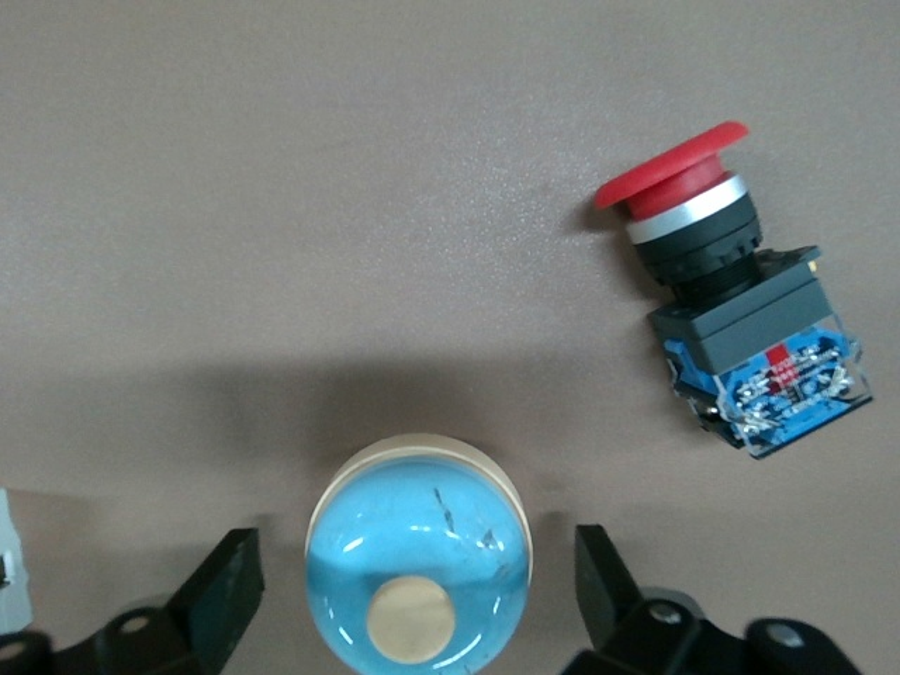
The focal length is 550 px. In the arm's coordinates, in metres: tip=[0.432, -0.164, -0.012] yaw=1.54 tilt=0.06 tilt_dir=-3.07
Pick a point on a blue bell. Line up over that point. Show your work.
Blue bell: at (421, 553)
Where the gripper would land: (417, 537)
Gap right in the image ≈ 0.004 m
Gap up in the image ≈ 0.012 m (measured parallel to the ground, though from here the point appears below the landing spot)
Image right, in the arm's axes = (cos(yaw), sin(yaw)) = (cos(1.54), sin(1.54)) = (0.031, 1.000)
Image up, in the arm's axes = (-sin(yaw), cos(yaw)) = (-1.000, 0.031)
Move = gap right · image right + gap up · image up = 0.004 · (0.031, 1.000) + 0.012 · (-1.000, 0.031) = (-0.012, 0.004) m
Goal = tip + move = (0.432, -0.164) + (-0.012, 0.004) = (0.420, -0.160) m
Distance to move = √((-0.012)² + 0.004²) = 0.013 m
Lined up before the move (within 0.02 m)? 0.013 < 0.02, so yes
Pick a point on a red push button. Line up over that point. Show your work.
Red push button: at (731, 329)
Where the gripper would land: (417, 537)
Gap right in the image ≈ 0.078 m
Gap up in the image ≈ 0.062 m
Image right, in the arm's axes = (cos(yaw), sin(yaw)) = (cos(1.54), sin(1.54)) = (0.031, 1.000)
Image up, in the arm's axes = (-sin(yaw), cos(yaw)) = (-1.000, 0.031)
Move = gap right · image right + gap up · image up = 0.078 · (0.031, 1.000) + 0.062 · (-1.000, 0.031) = (-0.060, 0.080) m
Goal = tip + move = (0.432, -0.164) + (-0.060, 0.080) = (0.372, -0.084) m
Distance to move = √((-0.060)² + 0.080²) = 0.100 m
Lined up before the move (within 0.02 m)? 0.100 ≥ 0.02, so no
